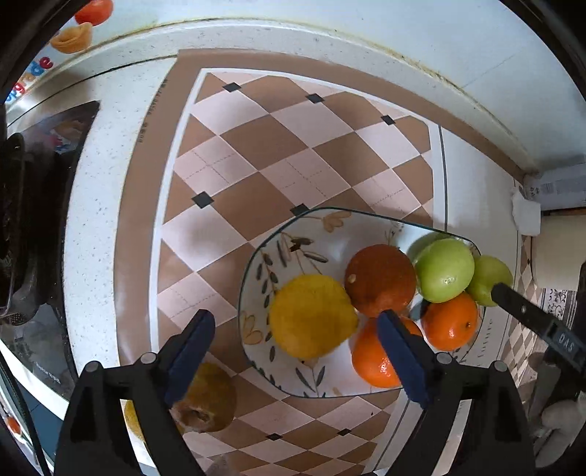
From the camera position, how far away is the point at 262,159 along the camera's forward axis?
183mm

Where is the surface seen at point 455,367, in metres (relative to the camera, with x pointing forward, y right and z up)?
(0.061, 0.062, -0.045)

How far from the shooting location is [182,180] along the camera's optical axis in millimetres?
172

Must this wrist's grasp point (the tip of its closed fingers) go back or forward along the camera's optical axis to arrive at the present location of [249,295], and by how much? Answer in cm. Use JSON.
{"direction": "forward", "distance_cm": 2.6}

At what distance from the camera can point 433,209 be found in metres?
0.213

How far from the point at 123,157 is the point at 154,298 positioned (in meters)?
0.141

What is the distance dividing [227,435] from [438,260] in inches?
10.85

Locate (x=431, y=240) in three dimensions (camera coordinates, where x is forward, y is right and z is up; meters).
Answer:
(0.183, 0.129, 0.008)

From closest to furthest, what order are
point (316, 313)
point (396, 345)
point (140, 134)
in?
point (396, 345) < point (316, 313) < point (140, 134)

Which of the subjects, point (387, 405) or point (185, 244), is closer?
point (185, 244)

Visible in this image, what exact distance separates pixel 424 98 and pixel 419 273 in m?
0.233

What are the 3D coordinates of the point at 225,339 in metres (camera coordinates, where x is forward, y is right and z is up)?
(0.179, -0.061, -0.080)

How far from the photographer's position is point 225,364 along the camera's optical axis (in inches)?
7.04

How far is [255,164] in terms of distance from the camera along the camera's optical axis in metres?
0.182

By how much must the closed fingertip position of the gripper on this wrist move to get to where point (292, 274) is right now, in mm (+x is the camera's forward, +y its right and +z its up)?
(47, -2, 15)

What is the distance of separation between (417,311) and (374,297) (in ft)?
0.331

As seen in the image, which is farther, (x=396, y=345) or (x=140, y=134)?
(x=140, y=134)

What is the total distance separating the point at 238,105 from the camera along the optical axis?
7.01 inches

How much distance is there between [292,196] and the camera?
0.187m

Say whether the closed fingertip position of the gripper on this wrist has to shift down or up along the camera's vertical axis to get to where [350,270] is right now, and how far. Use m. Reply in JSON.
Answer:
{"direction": "up", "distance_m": 0.020}

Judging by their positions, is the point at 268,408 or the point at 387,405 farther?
the point at 387,405

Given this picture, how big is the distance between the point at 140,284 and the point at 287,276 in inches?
5.28

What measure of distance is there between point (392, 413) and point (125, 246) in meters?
0.354

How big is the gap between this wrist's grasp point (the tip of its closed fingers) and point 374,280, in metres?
0.055

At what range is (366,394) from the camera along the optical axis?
171 millimetres

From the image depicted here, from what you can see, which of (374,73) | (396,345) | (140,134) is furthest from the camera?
(374,73)

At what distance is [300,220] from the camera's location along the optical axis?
16.1 cm
